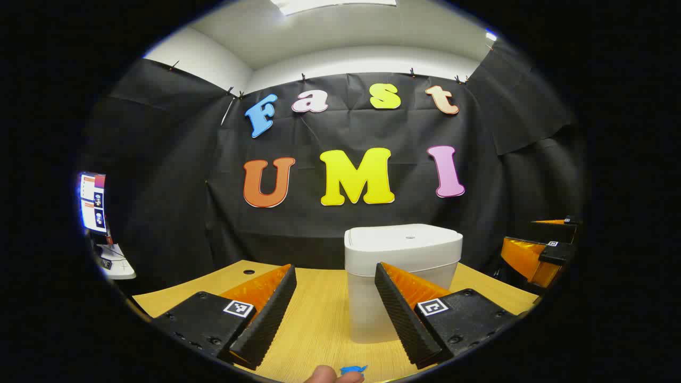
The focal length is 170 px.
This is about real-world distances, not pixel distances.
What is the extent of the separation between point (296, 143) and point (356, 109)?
1.243 feet

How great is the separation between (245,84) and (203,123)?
55.3 cm

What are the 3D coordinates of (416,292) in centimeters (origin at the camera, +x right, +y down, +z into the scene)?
(5.3, 7.5, 8.9)

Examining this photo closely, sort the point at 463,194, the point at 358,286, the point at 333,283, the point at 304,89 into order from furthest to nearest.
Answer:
the point at 304,89
the point at 463,194
the point at 333,283
the point at 358,286

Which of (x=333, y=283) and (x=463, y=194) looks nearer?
(x=333, y=283)

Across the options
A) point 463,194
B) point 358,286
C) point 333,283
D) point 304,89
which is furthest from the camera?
point 304,89

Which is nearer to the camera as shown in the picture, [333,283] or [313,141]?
[333,283]

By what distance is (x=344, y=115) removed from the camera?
79.1 centimetres

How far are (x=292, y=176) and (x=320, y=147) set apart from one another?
0.674 ft

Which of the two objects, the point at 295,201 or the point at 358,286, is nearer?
the point at 358,286

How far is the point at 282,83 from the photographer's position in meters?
0.850

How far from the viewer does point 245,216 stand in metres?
0.748

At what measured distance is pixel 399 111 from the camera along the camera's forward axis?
0.758 m

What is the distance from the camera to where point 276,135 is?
800mm

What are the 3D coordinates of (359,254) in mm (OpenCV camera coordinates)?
(24, 77, 189)

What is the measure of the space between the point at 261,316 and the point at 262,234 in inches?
29.88

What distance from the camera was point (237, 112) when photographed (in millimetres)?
824

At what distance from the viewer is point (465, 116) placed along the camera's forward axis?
662 millimetres

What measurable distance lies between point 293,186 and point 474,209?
2.920 feet

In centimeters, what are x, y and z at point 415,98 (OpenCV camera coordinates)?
(43.7, -63.0, 74.4)

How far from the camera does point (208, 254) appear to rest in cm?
69.3

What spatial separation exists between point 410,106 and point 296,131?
2.095 feet

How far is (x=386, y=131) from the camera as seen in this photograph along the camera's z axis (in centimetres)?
76.0
